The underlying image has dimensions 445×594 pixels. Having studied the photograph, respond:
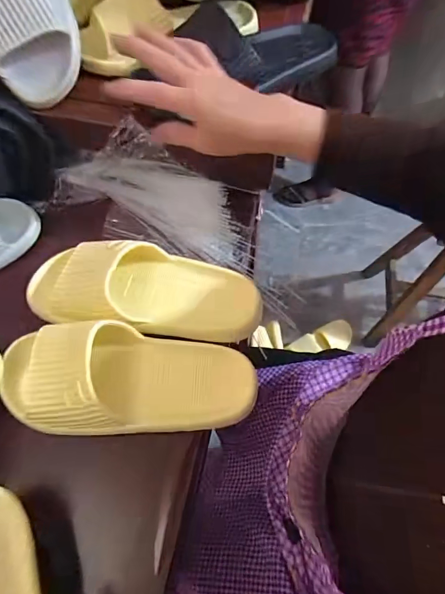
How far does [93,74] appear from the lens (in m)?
0.494

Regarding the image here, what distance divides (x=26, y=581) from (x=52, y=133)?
460 millimetres

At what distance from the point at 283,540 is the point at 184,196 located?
453mm

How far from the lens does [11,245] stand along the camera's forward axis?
448 millimetres

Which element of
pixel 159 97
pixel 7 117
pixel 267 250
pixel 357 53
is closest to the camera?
pixel 159 97

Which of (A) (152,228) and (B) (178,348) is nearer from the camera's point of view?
(B) (178,348)

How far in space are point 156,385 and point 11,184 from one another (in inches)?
12.45

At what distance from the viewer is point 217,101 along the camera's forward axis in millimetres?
362

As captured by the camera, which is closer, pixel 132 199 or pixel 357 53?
pixel 132 199

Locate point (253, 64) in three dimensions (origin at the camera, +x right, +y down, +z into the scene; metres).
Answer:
(0.039, -0.266, 0.441)

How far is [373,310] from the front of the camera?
126.3 centimetres

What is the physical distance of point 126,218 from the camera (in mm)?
481

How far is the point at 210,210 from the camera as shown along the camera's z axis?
46.7 cm

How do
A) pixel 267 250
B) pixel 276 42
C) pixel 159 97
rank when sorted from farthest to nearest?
pixel 267 250 > pixel 276 42 > pixel 159 97

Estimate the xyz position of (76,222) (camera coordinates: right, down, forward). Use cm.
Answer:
(-17.8, -9.0, 47.6)

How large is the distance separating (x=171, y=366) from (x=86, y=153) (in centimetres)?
29.9

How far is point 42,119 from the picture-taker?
0.467 m

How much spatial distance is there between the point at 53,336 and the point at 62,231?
0.154 meters

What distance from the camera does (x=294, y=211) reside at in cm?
145.5

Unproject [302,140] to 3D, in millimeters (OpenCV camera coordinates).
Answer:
(83, -154, 375)

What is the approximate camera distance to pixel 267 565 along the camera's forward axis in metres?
0.463

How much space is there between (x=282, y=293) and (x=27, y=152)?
0.969m

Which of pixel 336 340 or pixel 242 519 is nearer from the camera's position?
pixel 242 519
